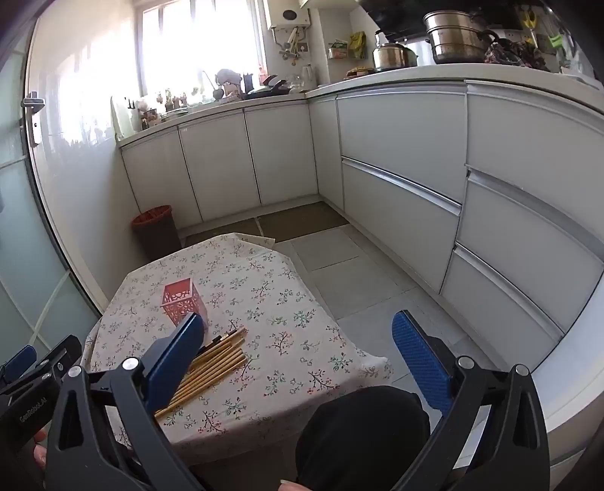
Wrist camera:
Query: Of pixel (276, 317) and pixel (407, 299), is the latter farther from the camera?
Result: Yep.
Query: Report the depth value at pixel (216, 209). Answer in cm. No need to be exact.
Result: 144 centimetres.
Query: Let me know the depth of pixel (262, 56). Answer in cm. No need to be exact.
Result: 142 centimetres.
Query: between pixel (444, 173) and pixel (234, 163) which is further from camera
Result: Pixel (234, 163).
